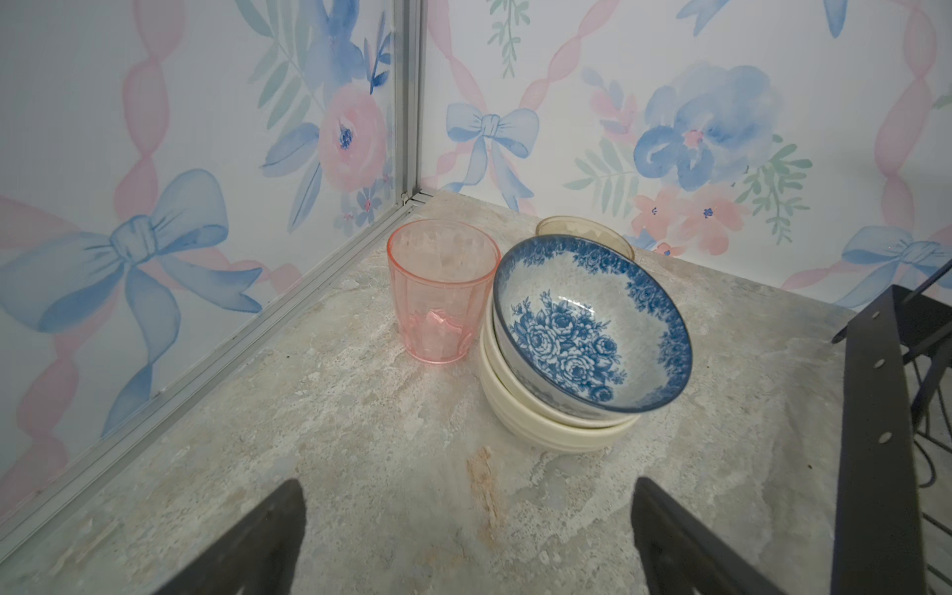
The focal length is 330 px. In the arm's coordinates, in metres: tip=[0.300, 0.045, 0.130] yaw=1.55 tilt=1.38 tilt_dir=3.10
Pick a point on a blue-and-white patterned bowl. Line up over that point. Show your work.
Blue-and-white patterned bowl: pixel (593, 337)
Where the gripper would land: below the picture
Error right in the picture ≈ 0.096 m
Error up in the picture ≈ 0.126 m
Picture right, in the arm's axes = (cos(yaw), sin(yaw)) = (cos(1.55), sin(1.55)) = (0.021, 1.000)
Picture up, in the arm's axes = (-sin(yaw), cos(yaw)) = (-1.000, 0.021)
Move = error right × picture right + error up × picture up = 0.096 × (0.021, 1.000) + 0.126 × (-1.000, 0.021) = (-0.124, 0.099) m
Goal = tip + move = (0.300, 0.045) + (-0.124, 0.099) = (0.176, 0.144) m
Distance to move = √((-0.124)² + 0.099²) = 0.159 m
Lined up before moving (within 0.02 m)? 0.159 ≥ 0.02, so no
